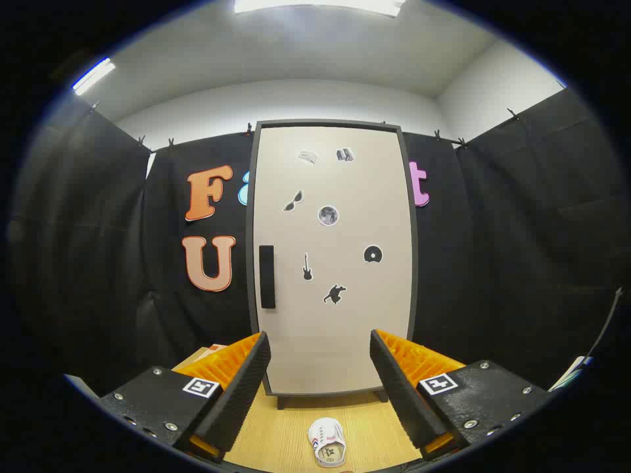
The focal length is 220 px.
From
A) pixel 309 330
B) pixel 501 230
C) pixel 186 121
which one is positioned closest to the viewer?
pixel 309 330

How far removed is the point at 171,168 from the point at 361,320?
1181 millimetres

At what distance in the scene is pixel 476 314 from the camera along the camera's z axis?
0.824 m

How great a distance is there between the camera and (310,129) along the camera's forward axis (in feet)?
1.427

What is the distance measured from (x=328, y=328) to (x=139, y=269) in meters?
0.981

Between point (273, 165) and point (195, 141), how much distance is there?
34.45 inches

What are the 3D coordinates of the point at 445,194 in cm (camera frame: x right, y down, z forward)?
(66.9, -26.0, 95.4)

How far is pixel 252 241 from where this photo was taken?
1.343 feet

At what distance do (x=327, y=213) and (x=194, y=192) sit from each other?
80.1 cm

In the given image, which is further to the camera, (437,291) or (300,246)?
(437,291)

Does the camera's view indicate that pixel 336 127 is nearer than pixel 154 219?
Yes

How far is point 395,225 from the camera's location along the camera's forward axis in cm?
42.4

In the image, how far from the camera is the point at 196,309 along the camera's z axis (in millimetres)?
860

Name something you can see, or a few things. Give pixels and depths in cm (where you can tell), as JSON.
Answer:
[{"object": "black matt handle", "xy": [267, 276], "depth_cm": 38.2}, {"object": "shoe cabinet door", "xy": [334, 263], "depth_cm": 41.5}, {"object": "table", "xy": [282, 437]}]

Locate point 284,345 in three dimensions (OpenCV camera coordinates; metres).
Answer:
(-0.067, 0.261, 0.396)

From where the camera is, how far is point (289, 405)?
0.435 metres

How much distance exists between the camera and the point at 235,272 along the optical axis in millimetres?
871

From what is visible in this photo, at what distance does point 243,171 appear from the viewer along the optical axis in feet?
3.012
